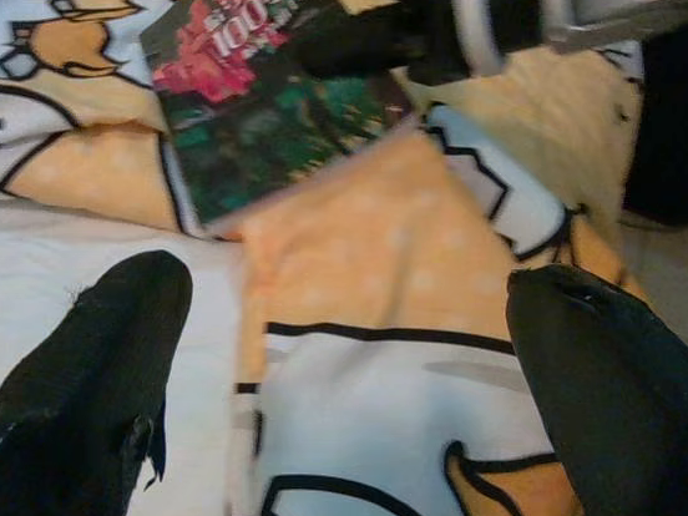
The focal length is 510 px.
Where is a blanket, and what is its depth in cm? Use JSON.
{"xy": [389, 424], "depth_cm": 22.8}
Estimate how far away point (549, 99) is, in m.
0.405
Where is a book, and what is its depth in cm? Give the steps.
Position in the image: (258, 127)
Opposite edges: (167, 121), (346, 14)
Span in pixels = √((346 - 167)² + (121 - 14)²) = 209 px
Real span ≈ 12.6 cm
Distance = focal length × real span / span in pixels = 510 × 12.6 / 209 = 30.7 cm
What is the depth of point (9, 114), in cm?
29.0
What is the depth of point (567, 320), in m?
0.080
